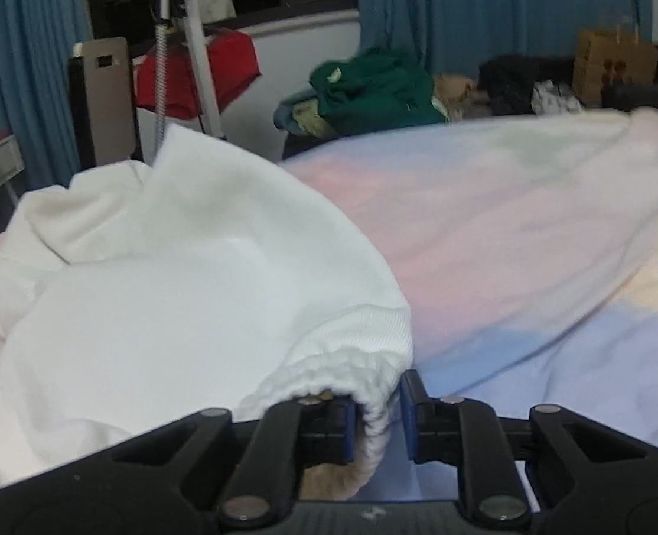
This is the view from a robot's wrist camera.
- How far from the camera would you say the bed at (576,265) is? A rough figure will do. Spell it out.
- thirty-four centimetres
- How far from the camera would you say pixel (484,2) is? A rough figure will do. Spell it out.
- one hundred forty centimetres
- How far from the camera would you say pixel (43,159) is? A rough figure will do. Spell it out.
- one hundred fifty-eight centimetres
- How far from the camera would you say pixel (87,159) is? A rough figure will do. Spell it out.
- ninety-four centimetres
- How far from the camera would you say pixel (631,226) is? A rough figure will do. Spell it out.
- thirty-seven centimetres
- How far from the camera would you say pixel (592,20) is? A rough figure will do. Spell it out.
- one hundred forty centimetres
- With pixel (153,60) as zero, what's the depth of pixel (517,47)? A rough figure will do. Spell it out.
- thirty centimetres
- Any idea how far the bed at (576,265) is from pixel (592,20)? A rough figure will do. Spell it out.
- one hundred seventy-four centimetres
